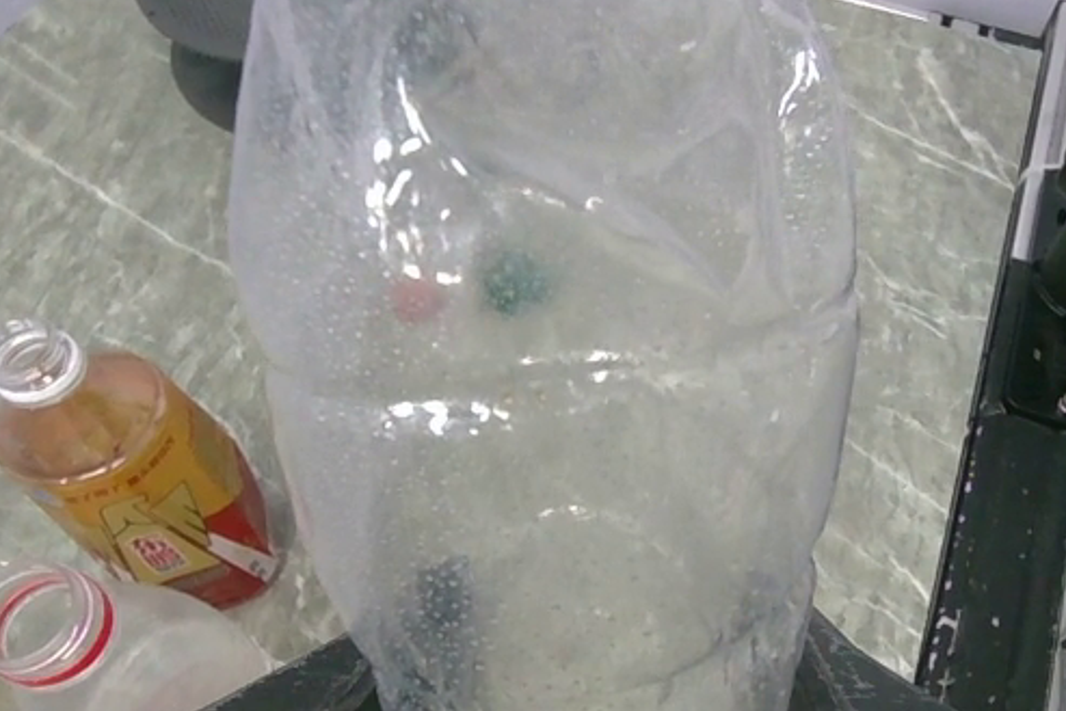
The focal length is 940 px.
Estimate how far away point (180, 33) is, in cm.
56.4
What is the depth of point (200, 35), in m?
0.565
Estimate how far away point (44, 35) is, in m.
0.652
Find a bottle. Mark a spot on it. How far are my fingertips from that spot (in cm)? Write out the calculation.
Where the fingertips would meet: at (616, 589), depth ≈ 14.9 cm
Bottle: at (132, 467), depth ≈ 35.8 cm
Forward = object depth - fingertip depth = 35.8 - 14.9 = 20.9 cm
Right of the fingertips ≈ -19.6 cm
Down from the fingertips ≈ -2.2 cm
Distance = sqrt(forward^2 + right^2 + down^2) = sqrt(20.9^2 + (-19.6)^2 + (-2.2)^2) = 28.7 cm
